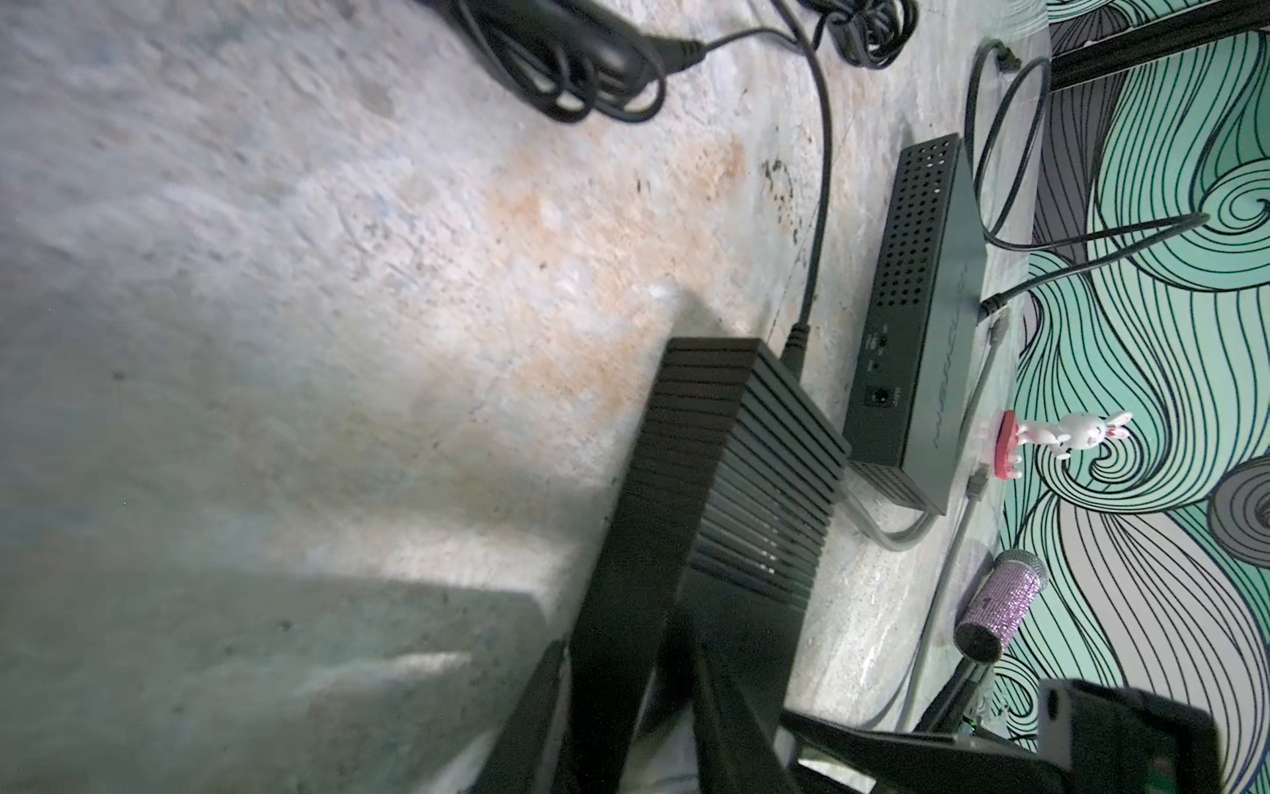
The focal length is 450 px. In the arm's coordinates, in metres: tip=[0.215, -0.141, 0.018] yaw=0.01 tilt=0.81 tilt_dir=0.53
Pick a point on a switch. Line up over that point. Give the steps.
Switch: at (749, 467)
Spot straight below the gripper: (621, 666)
Error right in the image ≈ 0.032 m
Error up in the image ≈ 0.036 m
Image right, in the arm's axes = (cos(yaw), sin(yaw)) = (cos(0.01), sin(0.01)) = (1.000, 0.010)
Image up, in the arm's axes = (-sin(yaw), cos(yaw)) = (-0.010, 1.000)
Move = error right * image right + error up * image up = 0.032 * (1.000, 0.010) + 0.036 * (-0.010, 1.000) = (0.032, 0.036) m
Target = tip + move = (0.215, -0.141) + (0.032, 0.036) = (0.247, -0.105) m
Distance to move = sqrt(0.032^2 + 0.036^2) = 0.048 m
Lined up before moving (within 0.02 m)? 0.048 >= 0.02, so no
